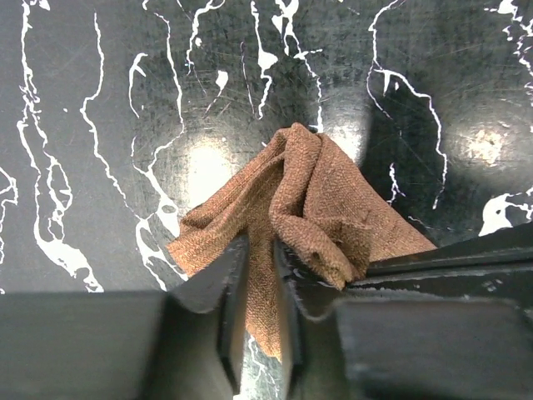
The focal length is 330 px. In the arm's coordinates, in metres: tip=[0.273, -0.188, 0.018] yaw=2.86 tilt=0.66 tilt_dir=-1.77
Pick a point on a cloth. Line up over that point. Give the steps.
Cloth: at (302, 192)
Where the gripper would land: (263, 245)
Error right in the picture ≈ 0.015 m
Error up in the picture ≈ 0.030 m
Picture right, in the arm's axes = (cos(yaw), sin(yaw)) = (cos(2.86), sin(2.86)) = (-0.961, 0.278)
Picture up, in the arm's axes = (-sin(yaw), cos(yaw)) = (-0.278, -0.961)
Move = error right * picture right + error up * picture up = 0.015 * (-0.961, 0.278) + 0.030 * (-0.278, -0.961) = (-0.023, -0.025) m
Goal = tip + move = (0.273, -0.188) + (-0.023, -0.025) = (0.250, -0.213) m
Distance to move = sqrt((-0.023)^2 + (-0.025)^2) = 0.034 m
Lined up already (within 0.02 m)? 0.034 >= 0.02, so no
